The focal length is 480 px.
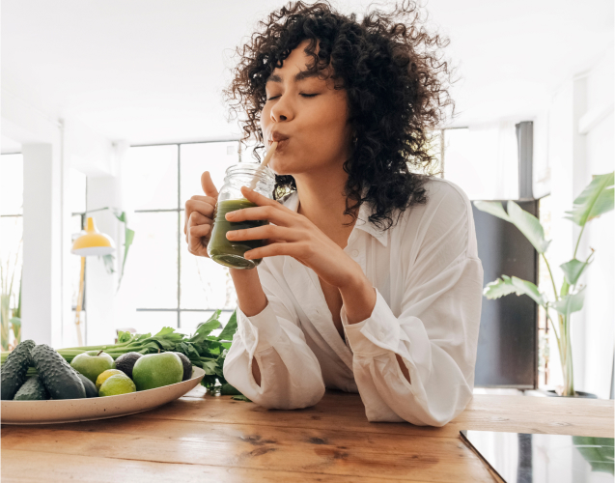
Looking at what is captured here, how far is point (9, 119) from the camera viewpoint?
5129mm

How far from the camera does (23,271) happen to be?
5793 mm

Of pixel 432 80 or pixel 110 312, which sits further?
pixel 110 312

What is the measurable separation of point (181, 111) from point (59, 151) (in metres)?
1.62

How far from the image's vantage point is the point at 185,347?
121cm

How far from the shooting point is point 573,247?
5070mm

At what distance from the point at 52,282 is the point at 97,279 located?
166 cm

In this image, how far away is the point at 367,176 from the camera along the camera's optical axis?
126cm

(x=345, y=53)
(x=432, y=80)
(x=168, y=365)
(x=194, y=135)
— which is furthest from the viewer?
(x=194, y=135)

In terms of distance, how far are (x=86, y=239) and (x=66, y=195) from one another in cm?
169

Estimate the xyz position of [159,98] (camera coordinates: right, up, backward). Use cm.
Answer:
(-179, 173, -576)

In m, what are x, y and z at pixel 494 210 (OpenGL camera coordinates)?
(1.76, 0.30, -4.48)

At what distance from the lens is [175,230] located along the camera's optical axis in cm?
782

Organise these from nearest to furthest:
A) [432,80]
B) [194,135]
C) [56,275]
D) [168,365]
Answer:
[168,365] < [432,80] < [56,275] < [194,135]

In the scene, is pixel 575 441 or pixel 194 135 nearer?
pixel 575 441

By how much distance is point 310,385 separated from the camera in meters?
1.02

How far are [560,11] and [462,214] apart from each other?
3720 millimetres

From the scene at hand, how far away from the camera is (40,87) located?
17.7 ft

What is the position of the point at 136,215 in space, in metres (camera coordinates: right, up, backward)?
(-2.82, 0.42, -7.86)

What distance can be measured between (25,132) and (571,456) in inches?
246

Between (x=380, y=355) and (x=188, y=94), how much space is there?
5384 millimetres

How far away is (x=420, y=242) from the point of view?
1084 mm

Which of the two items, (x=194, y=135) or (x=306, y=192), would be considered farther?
(x=194, y=135)
